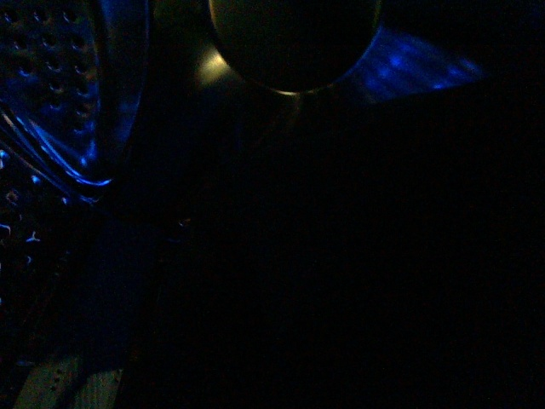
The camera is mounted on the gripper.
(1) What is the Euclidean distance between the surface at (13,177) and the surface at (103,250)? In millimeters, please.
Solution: The straight-line distance between the surface at (13,177) and the surface at (103,250) is 92 millimeters.
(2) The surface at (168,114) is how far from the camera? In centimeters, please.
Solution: The surface at (168,114) is at a depth of 26.3 centimeters.
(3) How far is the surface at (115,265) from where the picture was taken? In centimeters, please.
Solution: Relative to the camera, the surface at (115,265) sits at a depth of 28.7 centimeters.
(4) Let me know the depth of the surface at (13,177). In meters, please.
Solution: The surface at (13,177) has a depth from the camera of 0.276 meters.
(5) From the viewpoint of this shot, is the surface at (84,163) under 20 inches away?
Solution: Yes.
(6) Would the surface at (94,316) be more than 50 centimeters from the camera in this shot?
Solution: No.
